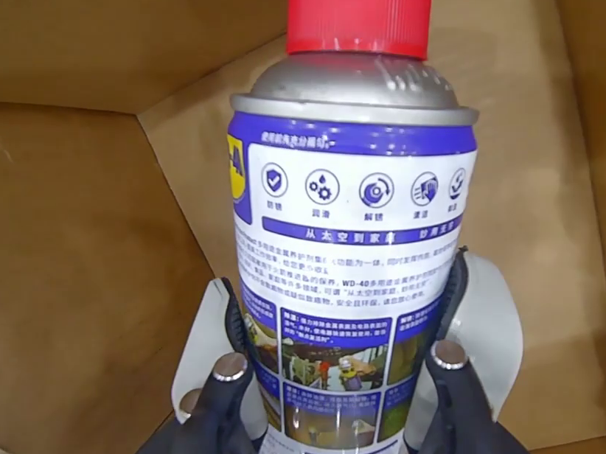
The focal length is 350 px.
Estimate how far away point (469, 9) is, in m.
0.152
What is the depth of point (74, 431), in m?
0.118
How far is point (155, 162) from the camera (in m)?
0.196
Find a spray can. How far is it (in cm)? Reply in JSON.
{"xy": [354, 149], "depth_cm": 6.5}
